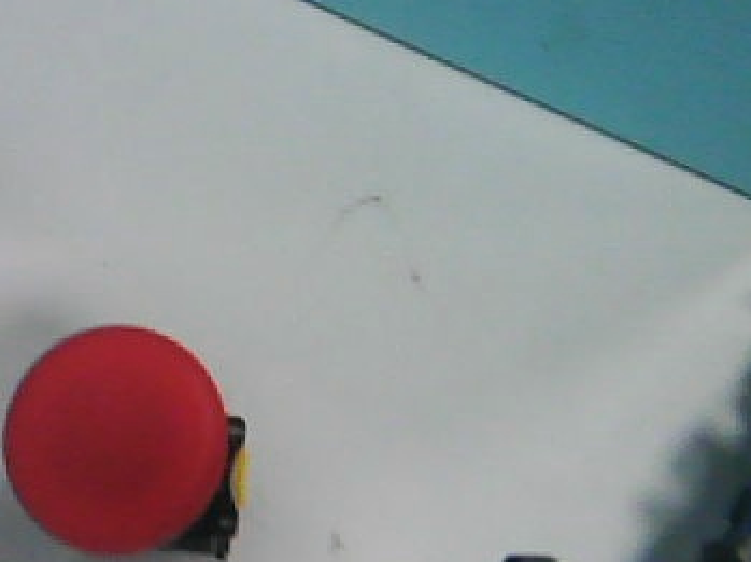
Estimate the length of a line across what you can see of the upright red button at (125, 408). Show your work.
Physical size ≈ 4.0 cm
Edges: (122, 554), (127, 326)
Apparent size = √((127 − 122)² + (554 − 326)²) = 228 px
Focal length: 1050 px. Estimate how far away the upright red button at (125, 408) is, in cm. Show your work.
Depth = focal length × physical size ÷ apparent size = 1050 × 4.0 ÷ 228 = 18.4 cm
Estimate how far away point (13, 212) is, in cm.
27.4
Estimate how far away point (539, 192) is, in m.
0.269
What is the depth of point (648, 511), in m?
0.247
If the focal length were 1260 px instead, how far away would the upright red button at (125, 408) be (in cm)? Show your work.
Depth = focal length × physical size ÷ apparent size = 1260 × 4.0 ÷ 228 = 22.1 cm
